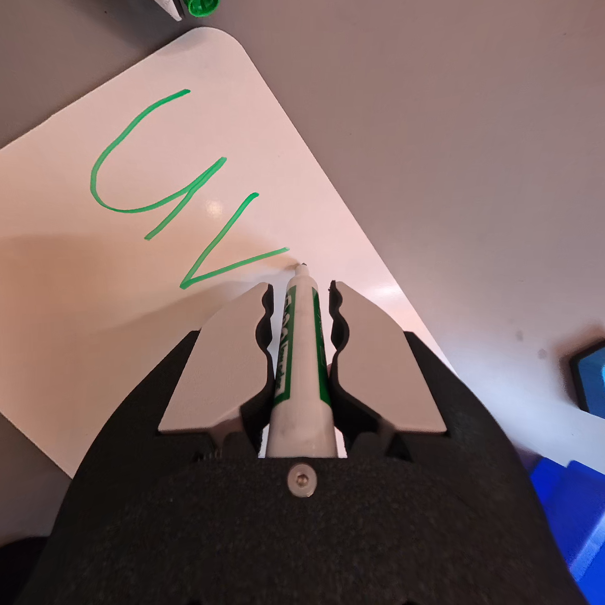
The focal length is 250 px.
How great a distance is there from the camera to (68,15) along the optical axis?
5.26 inches

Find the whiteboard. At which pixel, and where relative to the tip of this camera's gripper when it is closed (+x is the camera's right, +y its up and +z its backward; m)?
(66,311), offset (-0.133, -0.013, 0.002)

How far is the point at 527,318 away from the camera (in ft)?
0.640

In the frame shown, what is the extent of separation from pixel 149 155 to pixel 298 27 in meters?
0.118

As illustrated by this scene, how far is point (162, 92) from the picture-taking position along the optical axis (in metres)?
0.143

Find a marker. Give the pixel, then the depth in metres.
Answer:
[299,343], 0.087 metres

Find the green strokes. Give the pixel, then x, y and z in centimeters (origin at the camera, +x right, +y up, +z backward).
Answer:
(171, 200), at (-7.6, 5.9, -14.8)

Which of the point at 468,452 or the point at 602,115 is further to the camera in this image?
the point at 602,115

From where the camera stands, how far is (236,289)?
0.516 feet

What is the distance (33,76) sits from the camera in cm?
13.3

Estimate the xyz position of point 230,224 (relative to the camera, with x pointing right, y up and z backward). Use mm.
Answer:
(-44, 48, -154)

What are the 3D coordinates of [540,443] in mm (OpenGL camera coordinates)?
(193, -114, -206)

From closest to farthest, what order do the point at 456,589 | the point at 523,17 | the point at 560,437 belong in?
the point at 456,589, the point at 523,17, the point at 560,437

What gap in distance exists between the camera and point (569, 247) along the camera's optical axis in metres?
0.197

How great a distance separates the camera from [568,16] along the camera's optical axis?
0.596 feet

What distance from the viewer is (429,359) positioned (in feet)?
0.269

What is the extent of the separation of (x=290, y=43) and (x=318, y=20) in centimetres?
2.3

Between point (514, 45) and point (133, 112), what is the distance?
25.4 cm

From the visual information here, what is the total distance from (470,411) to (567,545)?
195 mm

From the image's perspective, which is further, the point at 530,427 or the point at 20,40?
the point at 530,427
